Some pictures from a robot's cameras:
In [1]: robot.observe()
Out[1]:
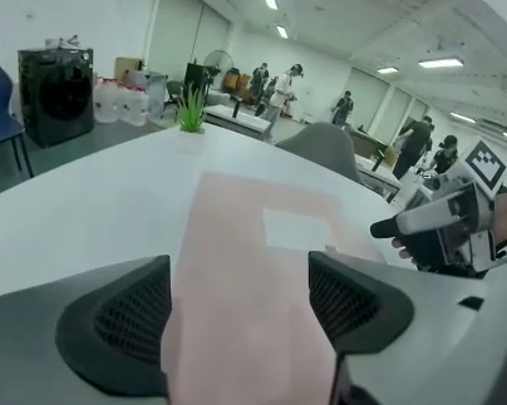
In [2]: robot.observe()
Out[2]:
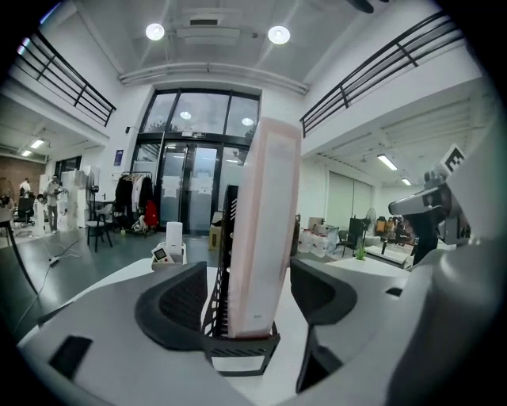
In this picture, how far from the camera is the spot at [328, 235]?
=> About 2.80 m.
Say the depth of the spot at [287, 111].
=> About 3.05 m.
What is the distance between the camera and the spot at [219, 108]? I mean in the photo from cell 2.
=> About 2.95 m.
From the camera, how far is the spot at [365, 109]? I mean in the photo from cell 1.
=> About 5.29 m.
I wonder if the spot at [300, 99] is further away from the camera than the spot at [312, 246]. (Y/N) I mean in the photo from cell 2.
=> Y.
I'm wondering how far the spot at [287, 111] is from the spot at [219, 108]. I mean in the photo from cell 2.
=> About 2.07 m.
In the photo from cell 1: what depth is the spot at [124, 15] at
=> About 1.51 m.
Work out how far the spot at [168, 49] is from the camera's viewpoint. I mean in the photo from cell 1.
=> About 2.82 m.
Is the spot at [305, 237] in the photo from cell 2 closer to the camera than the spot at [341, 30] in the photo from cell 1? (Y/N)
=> Y.
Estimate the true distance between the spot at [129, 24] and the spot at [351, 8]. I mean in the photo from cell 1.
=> About 3.68 m.
